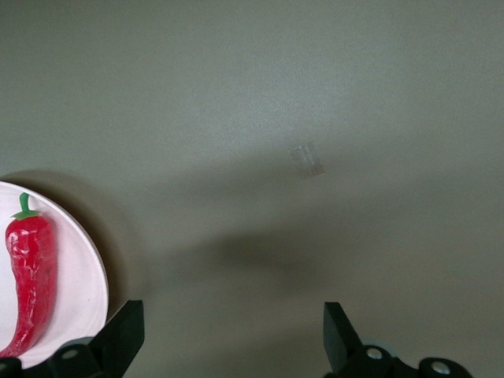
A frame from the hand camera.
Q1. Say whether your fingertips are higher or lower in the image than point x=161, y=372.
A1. Higher

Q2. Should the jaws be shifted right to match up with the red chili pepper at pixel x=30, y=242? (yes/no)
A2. No

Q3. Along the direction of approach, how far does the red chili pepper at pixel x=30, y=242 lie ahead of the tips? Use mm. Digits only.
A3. 89

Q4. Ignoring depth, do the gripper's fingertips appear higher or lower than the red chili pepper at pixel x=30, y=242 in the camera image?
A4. Lower

